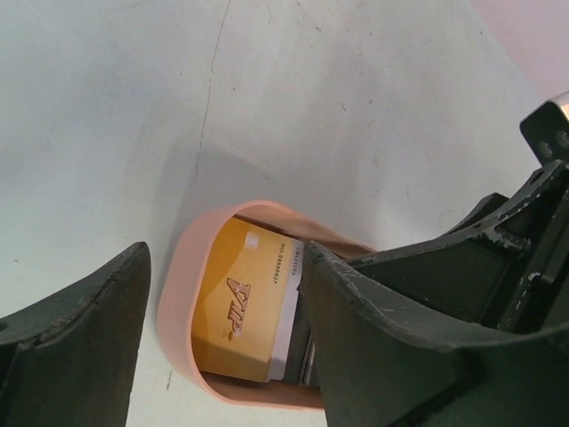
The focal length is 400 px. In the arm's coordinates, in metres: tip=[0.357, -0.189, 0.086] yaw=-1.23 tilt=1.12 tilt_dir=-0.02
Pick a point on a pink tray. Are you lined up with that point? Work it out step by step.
Pink tray: pixel (264, 213)
Spot straight below the gripper: (141, 254)
Gap right in the picture ≈ 0.059 m
Gap up in the picture ≈ 0.022 m
Picture right, in the arm's axes = (cos(yaw), sin(yaw)) = (cos(-1.23), sin(-1.23)) = (0.334, -0.942)
Picture up, in the arm's axes = (-sin(yaw), cos(yaw)) = (0.942, 0.334)
Move = gap right × picture right + gap up × picture up = 0.059 × (0.334, -0.942) + 0.022 × (0.942, 0.334) = (0.040, -0.048) m
Target = tip + move = (0.357, -0.189) + (0.040, -0.048) = (0.397, -0.237) m
Distance to move = √(0.040² + (-0.048)²) = 0.062 m
Lined up (within 0.02 m)? 0.062 ≥ 0.02, so no
